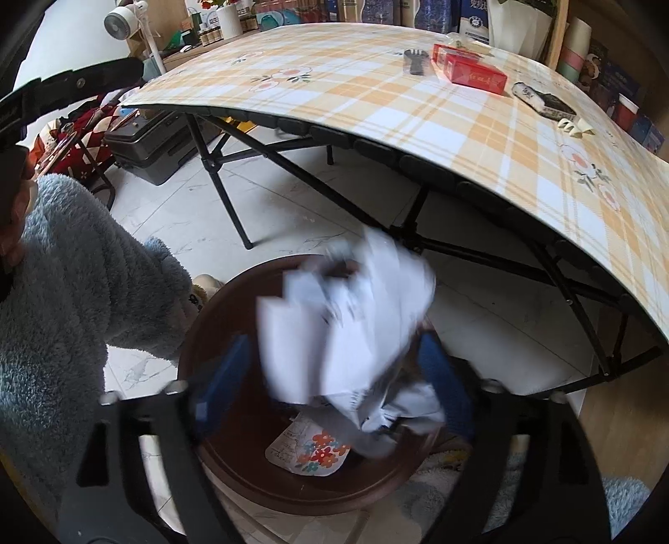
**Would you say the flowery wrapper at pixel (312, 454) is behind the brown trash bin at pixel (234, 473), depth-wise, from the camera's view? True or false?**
true

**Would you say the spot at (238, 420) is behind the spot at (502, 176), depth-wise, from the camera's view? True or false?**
true

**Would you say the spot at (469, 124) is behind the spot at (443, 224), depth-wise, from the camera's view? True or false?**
false

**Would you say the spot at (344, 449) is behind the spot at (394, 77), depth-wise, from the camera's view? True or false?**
true

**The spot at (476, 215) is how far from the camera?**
70.7 centimetres

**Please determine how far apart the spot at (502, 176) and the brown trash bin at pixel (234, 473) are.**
31.8 centimetres

